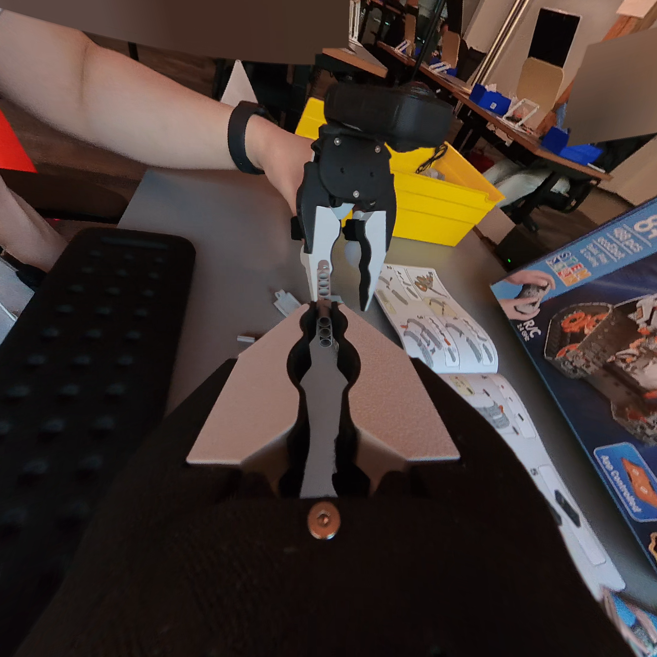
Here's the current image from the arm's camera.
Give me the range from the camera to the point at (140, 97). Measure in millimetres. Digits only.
260
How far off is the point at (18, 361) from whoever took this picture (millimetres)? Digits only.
170
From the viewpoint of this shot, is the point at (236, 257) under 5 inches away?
No
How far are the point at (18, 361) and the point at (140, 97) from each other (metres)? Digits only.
0.255
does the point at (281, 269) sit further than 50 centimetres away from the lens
No
